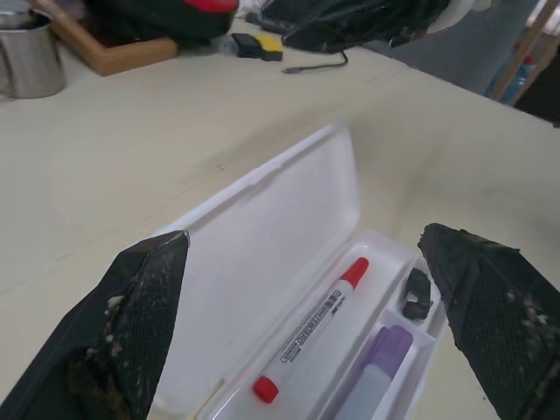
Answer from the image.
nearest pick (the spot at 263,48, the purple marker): the purple marker
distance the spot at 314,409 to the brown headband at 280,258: not in the image
